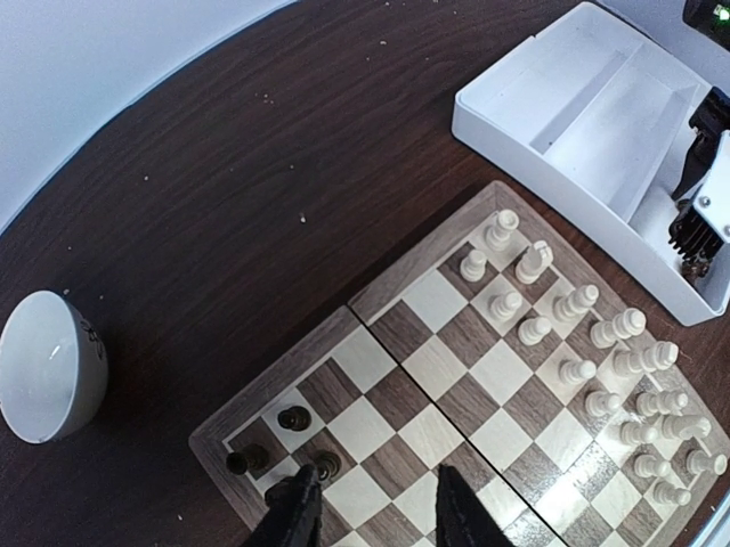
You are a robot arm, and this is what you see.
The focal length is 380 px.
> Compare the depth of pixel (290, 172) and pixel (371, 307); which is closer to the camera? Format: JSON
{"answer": "pixel (371, 307)"}
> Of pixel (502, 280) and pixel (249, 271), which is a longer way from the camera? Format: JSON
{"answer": "pixel (249, 271)"}
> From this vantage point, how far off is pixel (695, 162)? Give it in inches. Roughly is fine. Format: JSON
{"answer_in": 8}
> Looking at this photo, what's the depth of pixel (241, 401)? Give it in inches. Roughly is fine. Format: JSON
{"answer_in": 9}
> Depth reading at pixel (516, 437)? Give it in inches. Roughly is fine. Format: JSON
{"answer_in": 8}
